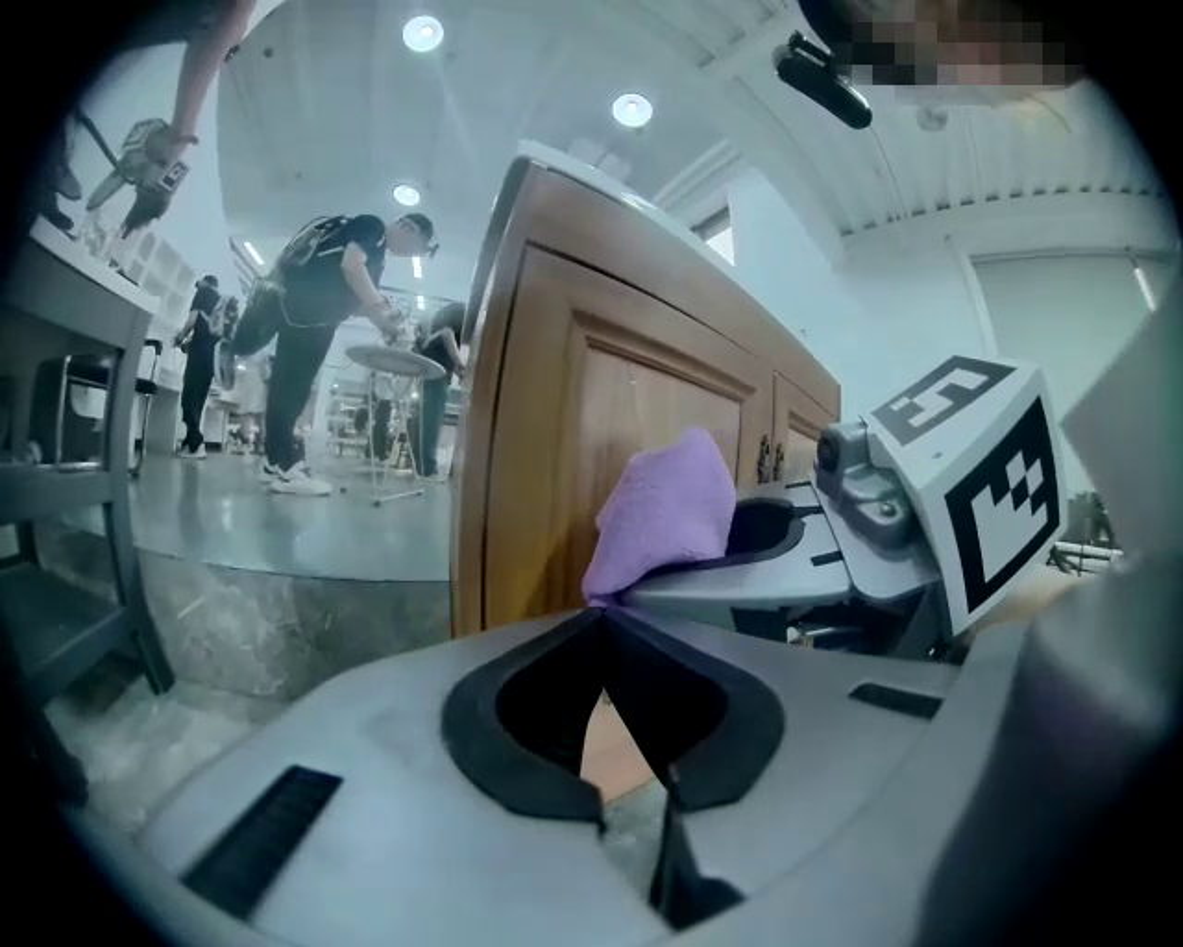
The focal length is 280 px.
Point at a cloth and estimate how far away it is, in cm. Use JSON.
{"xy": [657, 520], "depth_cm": 12.3}
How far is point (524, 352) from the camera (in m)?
0.145
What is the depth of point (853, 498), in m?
0.088
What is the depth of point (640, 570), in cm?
11.9
